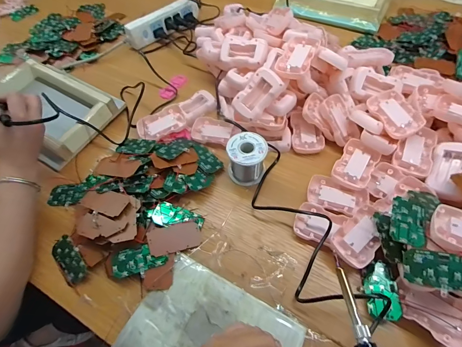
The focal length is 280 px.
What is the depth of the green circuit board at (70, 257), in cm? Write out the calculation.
Opposite edges: (57, 239), (81, 282)
Actual span ≈ 6.9 cm
Apparent span = √((81 - 57)² + (282 - 239)²) = 49 px
Distance from the camera = focal length × actual span / apparent span = 280 × 6.9 / 49 = 39.4 cm
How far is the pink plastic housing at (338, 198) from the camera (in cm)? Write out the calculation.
Opposite edges: (308, 184), (367, 204)
Actual span ≈ 9.6 cm
Apparent span = √((367 - 308)² + (204 - 184)²) = 62 px
Distance from the camera = focal length × actual span / apparent span = 280 × 9.6 / 62 = 43.4 cm
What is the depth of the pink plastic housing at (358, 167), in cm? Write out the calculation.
Opposite edges: (366, 146), (344, 186)
Actual span ≈ 7.2 cm
Apparent span = √((366 - 344)² + (186 - 146)²) = 46 px
Distance from the camera = focal length × actual span / apparent span = 280 × 7.2 / 46 = 43.8 cm
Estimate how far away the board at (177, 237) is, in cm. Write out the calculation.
Opposite edges: (147, 243), (201, 232)
Actual span ≈ 8.0 cm
Apparent span = √((201 - 147)² + (243 - 232)²) = 55 px
Distance from the camera = focal length × actual span / apparent span = 280 × 8.0 / 55 = 40.7 cm
